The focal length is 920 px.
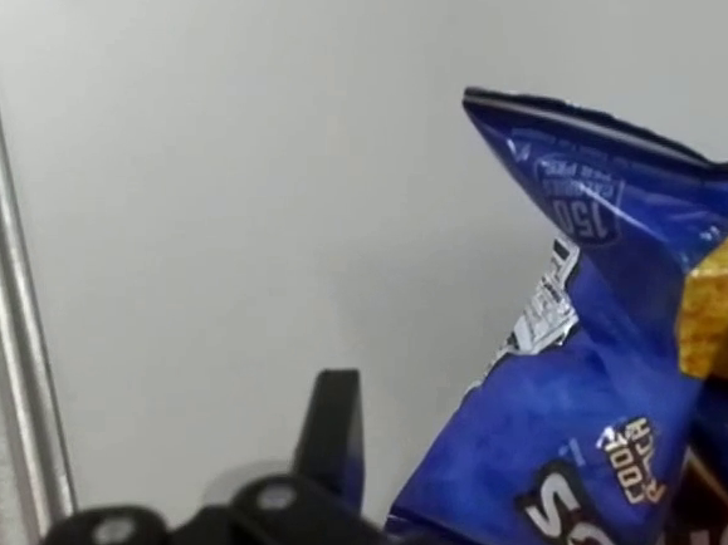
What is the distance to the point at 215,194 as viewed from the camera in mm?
259

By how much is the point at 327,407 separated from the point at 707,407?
91mm

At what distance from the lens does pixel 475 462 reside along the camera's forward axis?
0.217 metres

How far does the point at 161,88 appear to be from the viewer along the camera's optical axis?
0.260m

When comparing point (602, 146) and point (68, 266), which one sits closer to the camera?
point (602, 146)

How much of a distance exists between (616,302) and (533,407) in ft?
0.106

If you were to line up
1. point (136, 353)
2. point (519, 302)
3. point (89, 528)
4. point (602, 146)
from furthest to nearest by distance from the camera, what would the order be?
point (136, 353) → point (519, 302) → point (602, 146) → point (89, 528)

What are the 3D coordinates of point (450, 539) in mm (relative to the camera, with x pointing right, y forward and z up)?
(22, 225, -66)

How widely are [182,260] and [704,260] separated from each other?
0.497 feet

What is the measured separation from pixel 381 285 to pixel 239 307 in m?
0.041

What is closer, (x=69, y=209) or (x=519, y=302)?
(x=519, y=302)

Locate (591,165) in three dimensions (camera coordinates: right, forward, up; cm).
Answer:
(4.3, 17.2, 2.0)

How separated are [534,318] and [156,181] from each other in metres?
0.112

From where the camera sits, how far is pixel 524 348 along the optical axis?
22.9 centimetres

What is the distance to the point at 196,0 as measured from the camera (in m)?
0.256

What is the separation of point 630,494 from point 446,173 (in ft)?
0.334

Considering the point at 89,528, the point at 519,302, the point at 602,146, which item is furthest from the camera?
the point at 519,302

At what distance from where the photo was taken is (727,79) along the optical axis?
0.231 meters

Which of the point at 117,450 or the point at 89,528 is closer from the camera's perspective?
the point at 89,528

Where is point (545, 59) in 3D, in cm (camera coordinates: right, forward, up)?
(4.8, 24.0, 5.6)

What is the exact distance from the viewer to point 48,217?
0.270m

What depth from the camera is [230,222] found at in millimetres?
259

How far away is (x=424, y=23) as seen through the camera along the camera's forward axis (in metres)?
0.245
